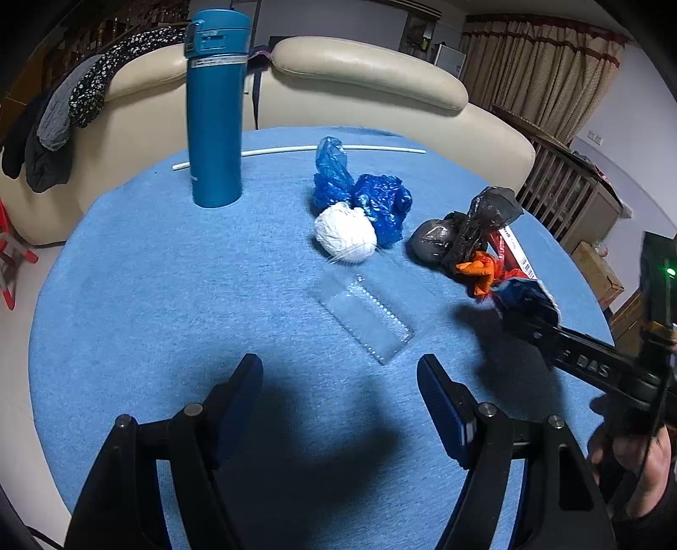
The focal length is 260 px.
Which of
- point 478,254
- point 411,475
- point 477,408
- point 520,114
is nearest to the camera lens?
point 477,408

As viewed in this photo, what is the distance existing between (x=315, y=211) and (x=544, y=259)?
1.308ft

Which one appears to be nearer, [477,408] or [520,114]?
[477,408]

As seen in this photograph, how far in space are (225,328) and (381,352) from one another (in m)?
0.12

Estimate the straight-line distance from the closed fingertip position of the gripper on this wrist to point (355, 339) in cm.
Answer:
6.3

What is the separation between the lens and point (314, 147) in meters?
0.43

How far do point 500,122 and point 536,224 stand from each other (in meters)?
0.41

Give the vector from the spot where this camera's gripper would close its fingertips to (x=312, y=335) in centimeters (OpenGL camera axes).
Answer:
(-1.8, 0.2, -5.7)

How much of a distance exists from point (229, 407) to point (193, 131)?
0.865 feet

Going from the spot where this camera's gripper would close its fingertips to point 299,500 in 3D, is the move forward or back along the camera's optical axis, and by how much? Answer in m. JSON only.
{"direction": "back", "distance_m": 0.020}

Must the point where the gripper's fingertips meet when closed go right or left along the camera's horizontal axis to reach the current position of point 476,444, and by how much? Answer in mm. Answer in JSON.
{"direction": "right", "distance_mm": 43}

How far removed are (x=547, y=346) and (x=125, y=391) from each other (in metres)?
0.29

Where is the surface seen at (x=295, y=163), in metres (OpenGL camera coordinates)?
(-0.067, 0.202, -0.379)

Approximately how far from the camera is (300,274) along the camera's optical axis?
8.82 inches

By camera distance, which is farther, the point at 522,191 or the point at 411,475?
the point at 522,191

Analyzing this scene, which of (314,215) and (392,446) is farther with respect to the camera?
(314,215)

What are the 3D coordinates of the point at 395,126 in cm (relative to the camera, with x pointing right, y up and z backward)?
(15.4, 43.4, -57.8)

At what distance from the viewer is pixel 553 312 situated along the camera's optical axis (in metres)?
0.13

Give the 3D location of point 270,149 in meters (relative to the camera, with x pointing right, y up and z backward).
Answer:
(-0.117, 0.246, -0.396)

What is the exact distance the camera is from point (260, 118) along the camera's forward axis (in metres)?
0.54

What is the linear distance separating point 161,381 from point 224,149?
229 millimetres

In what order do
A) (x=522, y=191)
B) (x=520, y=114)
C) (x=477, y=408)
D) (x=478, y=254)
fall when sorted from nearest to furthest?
(x=477, y=408)
(x=478, y=254)
(x=522, y=191)
(x=520, y=114)

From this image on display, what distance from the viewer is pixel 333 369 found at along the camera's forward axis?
0.565ft

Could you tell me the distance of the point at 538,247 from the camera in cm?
37.3

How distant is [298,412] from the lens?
14.8 centimetres

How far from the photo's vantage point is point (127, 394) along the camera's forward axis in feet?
0.41

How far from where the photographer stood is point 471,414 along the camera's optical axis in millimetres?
69
